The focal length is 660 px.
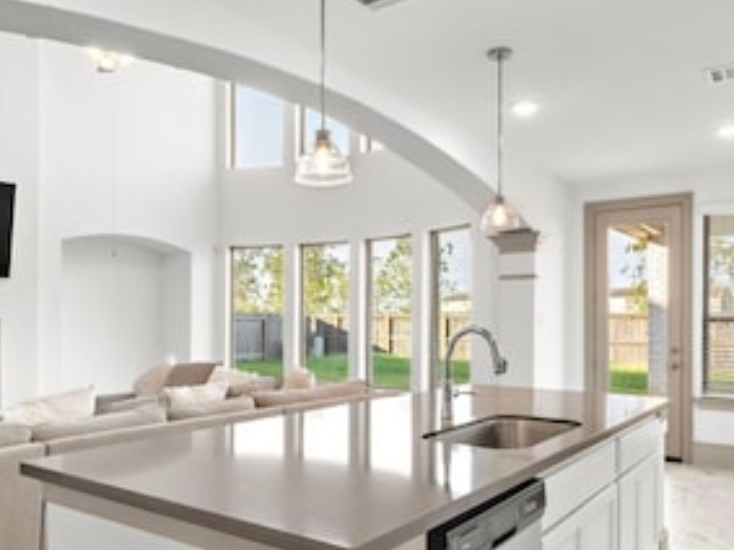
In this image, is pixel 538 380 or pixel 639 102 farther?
pixel 538 380

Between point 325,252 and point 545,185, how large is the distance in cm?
341

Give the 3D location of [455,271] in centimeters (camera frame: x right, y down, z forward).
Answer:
(101, 0, 747)

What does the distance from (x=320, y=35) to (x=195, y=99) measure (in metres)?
6.36

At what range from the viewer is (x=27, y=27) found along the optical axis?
8.82ft

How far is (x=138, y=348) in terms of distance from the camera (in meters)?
9.03

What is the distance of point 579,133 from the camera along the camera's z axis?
5124 mm

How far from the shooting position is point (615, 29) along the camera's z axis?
3.39 metres

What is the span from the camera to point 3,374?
6.68 metres

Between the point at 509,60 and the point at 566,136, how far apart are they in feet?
5.23

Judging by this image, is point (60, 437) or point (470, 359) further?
point (470, 359)

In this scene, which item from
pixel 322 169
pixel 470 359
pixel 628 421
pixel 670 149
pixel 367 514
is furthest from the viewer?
pixel 470 359

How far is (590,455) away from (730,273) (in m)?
4.47

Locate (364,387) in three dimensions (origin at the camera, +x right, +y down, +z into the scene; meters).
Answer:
(-0.01, 0.92, 5.20)

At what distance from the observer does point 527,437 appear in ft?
8.71

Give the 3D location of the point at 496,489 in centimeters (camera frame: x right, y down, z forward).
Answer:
(32, 53, 157)

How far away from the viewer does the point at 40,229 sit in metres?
7.23

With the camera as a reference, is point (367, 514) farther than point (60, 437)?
No

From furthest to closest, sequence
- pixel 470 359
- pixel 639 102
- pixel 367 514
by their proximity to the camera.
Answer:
pixel 470 359 → pixel 639 102 → pixel 367 514

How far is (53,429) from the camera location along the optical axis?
10.5 feet

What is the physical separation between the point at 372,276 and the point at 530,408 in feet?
17.8

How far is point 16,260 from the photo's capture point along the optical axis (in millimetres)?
6928

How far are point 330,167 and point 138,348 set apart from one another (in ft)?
22.2
